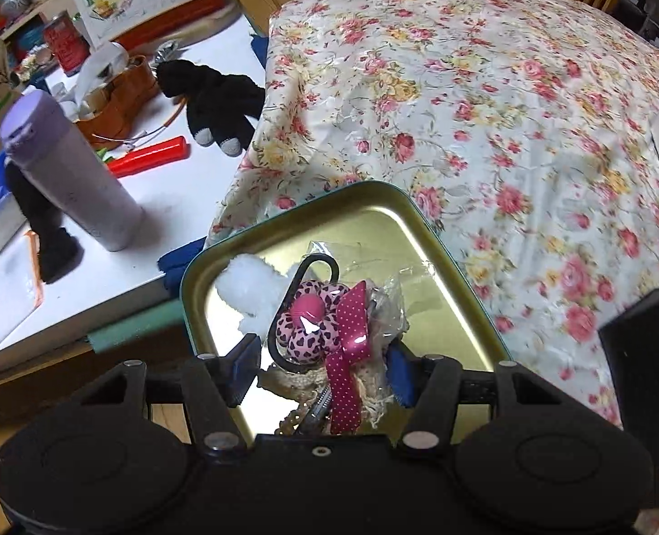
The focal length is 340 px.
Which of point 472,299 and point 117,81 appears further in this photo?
point 117,81

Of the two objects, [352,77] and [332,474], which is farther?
[352,77]

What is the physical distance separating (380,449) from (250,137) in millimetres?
346

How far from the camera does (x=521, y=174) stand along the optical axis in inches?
8.76

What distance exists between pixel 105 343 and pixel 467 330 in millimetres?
372

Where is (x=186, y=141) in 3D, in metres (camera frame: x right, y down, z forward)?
(-0.171, -0.150, 0.359)

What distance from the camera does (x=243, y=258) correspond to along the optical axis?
262 millimetres

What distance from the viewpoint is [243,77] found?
37.3 centimetres

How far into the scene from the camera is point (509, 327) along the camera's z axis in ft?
0.698

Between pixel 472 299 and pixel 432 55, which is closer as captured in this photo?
pixel 472 299

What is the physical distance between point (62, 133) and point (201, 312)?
7.43 inches

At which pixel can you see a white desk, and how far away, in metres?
(161,203), 0.325 metres

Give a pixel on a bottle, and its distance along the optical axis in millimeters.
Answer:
[71, 171], 204 millimeters

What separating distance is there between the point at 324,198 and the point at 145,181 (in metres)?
0.222

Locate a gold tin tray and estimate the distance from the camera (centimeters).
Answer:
(415, 221), 26.9 centimeters

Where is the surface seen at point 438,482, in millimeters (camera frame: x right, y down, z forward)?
(20, 39, 51)

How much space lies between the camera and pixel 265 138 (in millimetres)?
255

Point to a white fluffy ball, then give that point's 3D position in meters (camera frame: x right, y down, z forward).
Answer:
[252, 289], at (-0.055, 0.016, 0.239)

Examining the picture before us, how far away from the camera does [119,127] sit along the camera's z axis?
0.356 meters

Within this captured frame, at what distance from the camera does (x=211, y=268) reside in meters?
0.270

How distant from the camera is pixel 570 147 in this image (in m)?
0.219
